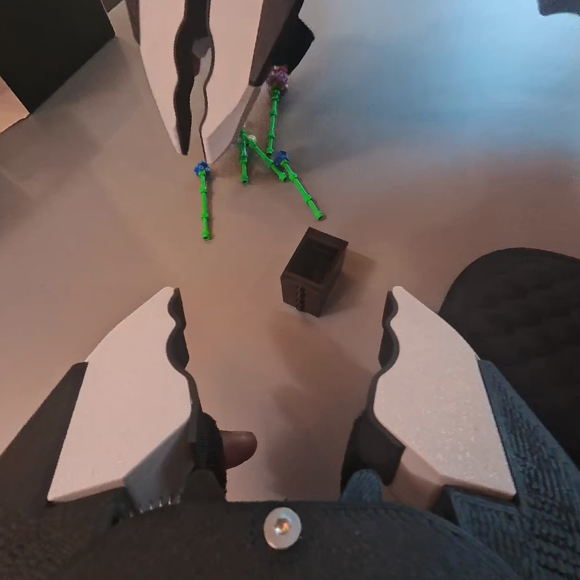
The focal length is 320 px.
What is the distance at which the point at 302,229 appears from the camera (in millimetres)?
219

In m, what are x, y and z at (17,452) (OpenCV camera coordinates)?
(-0.056, 0.033, 0.062)

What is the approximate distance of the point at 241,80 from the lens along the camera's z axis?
0.18 metres

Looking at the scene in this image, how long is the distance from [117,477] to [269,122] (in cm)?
26.7

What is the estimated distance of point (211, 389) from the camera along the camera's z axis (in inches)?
6.86

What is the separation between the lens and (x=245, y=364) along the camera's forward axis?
0.18 m

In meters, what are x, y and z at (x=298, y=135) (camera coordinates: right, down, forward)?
(0.007, -0.119, 0.257)

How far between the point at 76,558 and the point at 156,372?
0.04m

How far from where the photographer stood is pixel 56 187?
24.3 cm

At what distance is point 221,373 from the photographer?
178mm

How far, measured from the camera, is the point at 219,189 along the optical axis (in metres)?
0.24

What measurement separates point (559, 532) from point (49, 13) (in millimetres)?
410

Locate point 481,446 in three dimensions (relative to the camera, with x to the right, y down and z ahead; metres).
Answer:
(0.039, 0.032, 0.064)

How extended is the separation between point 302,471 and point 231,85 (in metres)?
0.21

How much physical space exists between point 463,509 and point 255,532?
0.04m

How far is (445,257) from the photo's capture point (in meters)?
0.21

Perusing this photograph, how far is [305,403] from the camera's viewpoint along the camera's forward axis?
0.17 m
